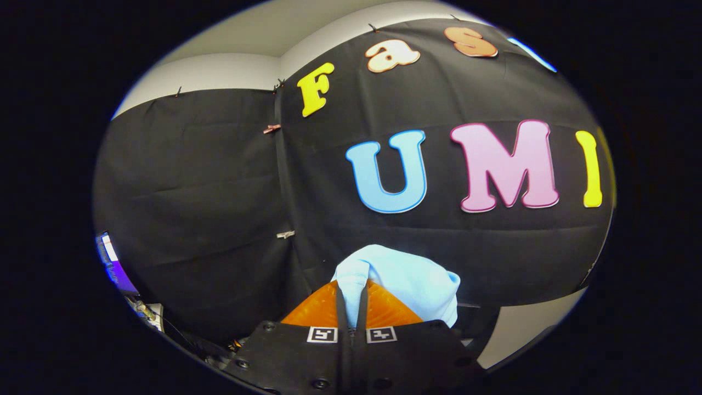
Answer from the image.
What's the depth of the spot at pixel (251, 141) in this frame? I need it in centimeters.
86.4 centimeters
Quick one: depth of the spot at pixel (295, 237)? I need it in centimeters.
102.1 centimeters
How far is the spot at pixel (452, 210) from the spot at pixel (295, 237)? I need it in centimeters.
86.1 centimeters
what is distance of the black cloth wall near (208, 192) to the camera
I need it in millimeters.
669 millimeters
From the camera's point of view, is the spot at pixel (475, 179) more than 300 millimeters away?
yes
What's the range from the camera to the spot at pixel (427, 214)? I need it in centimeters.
59.2 centimeters
